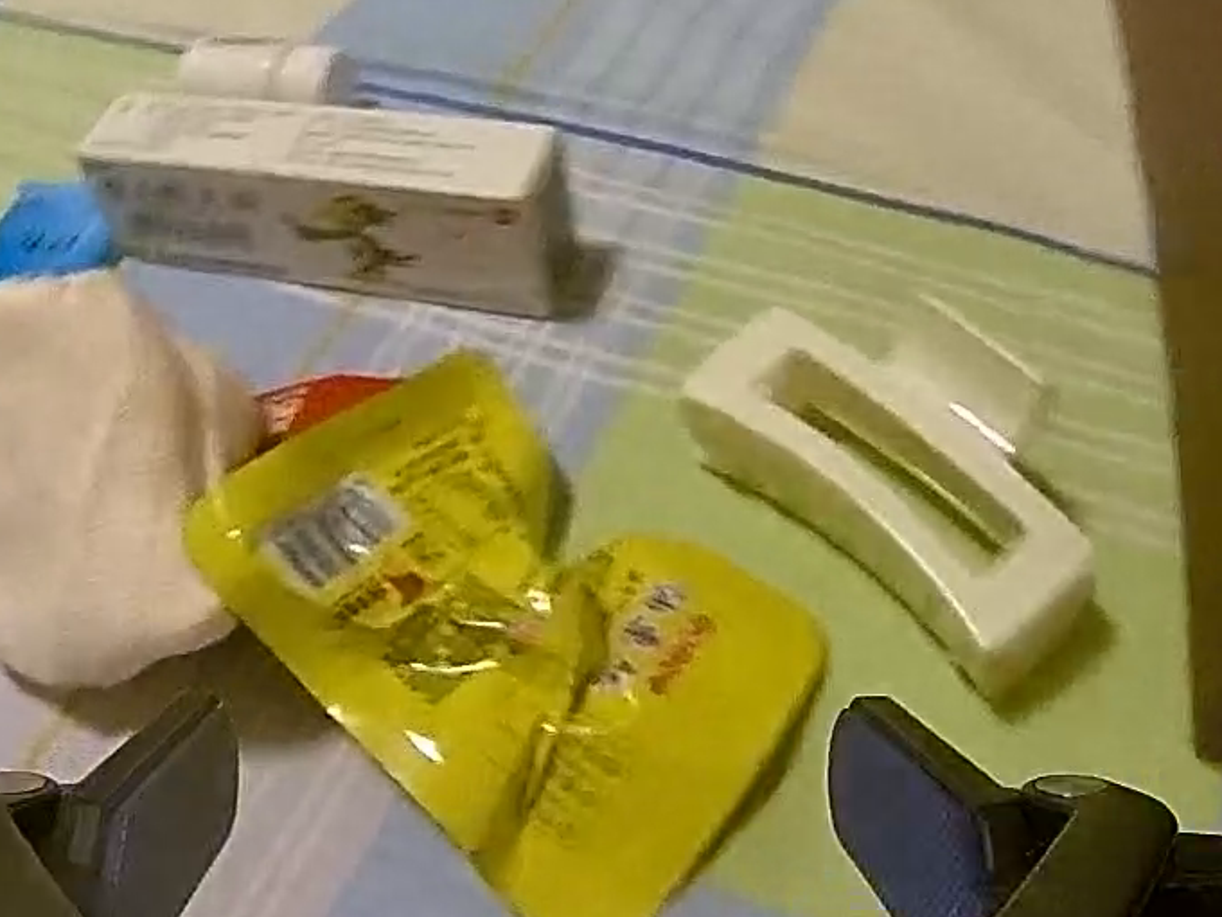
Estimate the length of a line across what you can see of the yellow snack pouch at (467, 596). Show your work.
Actual size ≈ 10.4 cm
Edges: (286, 443), (728, 819)
Size in pixels = √((728 - 286)² + (819 - 443)²) = 580 px
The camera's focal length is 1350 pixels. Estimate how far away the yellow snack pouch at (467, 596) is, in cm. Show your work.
Distance from the camera = focal length × actual size / size in pixels = 1350 × 10.4 / 580 = 24.2 cm
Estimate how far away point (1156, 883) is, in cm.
8.0
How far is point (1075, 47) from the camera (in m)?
0.341
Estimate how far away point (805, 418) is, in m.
0.267
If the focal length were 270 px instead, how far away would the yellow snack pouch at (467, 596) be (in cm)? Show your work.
Distance from the camera = focal length × actual size / size in pixels = 270 × 10.4 / 580 = 4.8 cm
